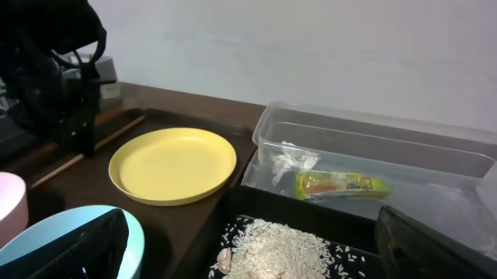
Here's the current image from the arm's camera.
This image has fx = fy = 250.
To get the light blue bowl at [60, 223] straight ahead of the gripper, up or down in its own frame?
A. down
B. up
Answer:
A.
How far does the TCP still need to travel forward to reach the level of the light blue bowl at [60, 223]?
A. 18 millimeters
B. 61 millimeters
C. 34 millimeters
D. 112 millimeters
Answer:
D.
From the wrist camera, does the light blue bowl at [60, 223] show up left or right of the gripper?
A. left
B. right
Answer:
A.
